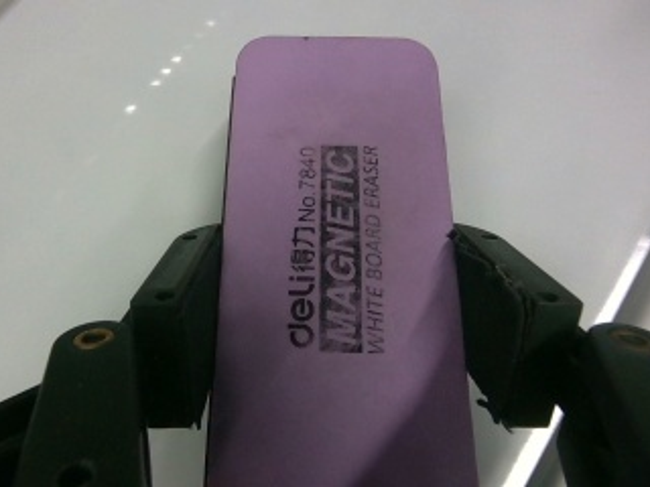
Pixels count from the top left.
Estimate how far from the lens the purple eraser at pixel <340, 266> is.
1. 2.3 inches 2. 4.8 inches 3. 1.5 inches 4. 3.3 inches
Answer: 4. 3.3 inches
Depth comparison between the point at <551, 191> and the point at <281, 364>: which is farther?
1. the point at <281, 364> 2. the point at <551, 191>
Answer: 2. the point at <551, 191>
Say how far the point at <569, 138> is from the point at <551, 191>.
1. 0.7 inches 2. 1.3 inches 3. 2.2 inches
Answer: 1. 0.7 inches
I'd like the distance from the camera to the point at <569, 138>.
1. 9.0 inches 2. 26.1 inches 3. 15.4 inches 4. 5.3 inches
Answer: 4. 5.3 inches
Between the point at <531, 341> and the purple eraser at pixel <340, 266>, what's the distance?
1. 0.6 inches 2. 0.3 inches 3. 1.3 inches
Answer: 3. 1.3 inches
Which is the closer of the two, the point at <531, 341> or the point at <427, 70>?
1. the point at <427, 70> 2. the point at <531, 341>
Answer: 2. the point at <531, 341>
